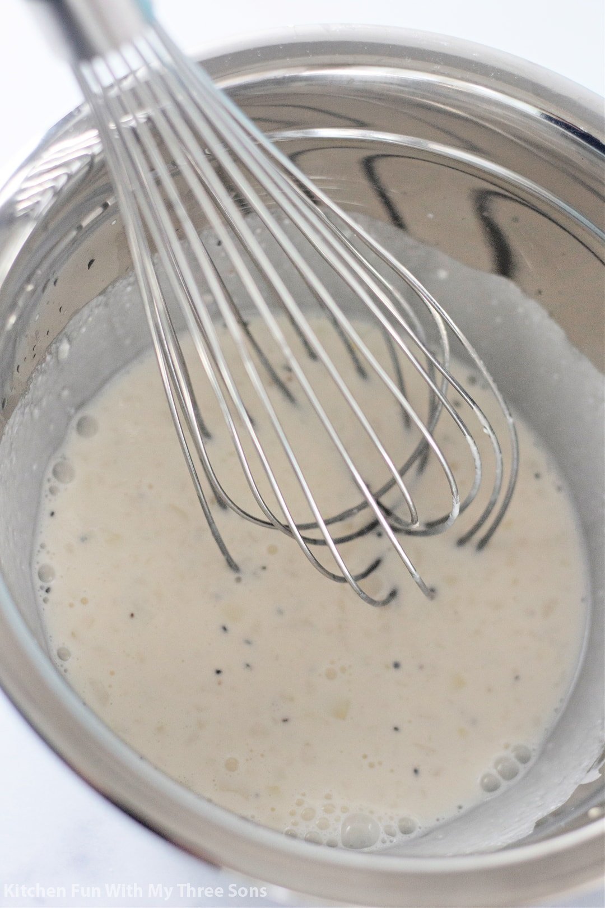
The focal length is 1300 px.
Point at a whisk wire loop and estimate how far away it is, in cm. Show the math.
Pixel: (329, 232)
Endpoints: (111, 55), (429, 596)
Apparent size = sqrt((429 - 111)**2 + (596 - 55)**2) = 628 px
Physical size ~ 14.0 cm
Distance = focal length * physical size / apparent size = 1300 * 14.0 / 628 = 29.0 cm
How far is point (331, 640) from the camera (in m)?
0.331
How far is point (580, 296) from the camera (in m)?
0.335
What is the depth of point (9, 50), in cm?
37.8
